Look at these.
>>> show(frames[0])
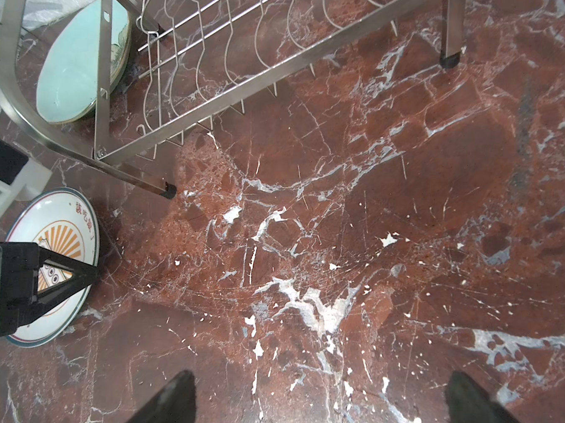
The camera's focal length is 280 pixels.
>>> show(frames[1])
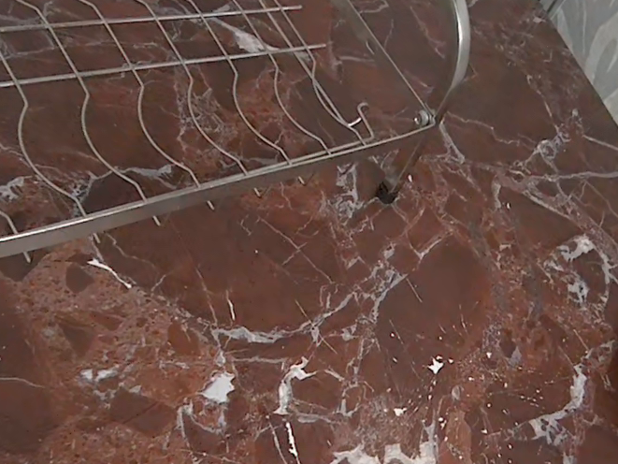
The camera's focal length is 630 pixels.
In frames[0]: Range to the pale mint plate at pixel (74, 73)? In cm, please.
49.9

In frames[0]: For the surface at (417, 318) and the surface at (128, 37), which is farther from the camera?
surface at (128, 37)

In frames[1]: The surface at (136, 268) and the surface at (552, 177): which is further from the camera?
surface at (552, 177)

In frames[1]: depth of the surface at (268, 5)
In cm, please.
59.8

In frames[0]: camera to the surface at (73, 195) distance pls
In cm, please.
40.4

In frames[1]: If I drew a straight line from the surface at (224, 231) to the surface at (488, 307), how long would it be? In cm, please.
21.3

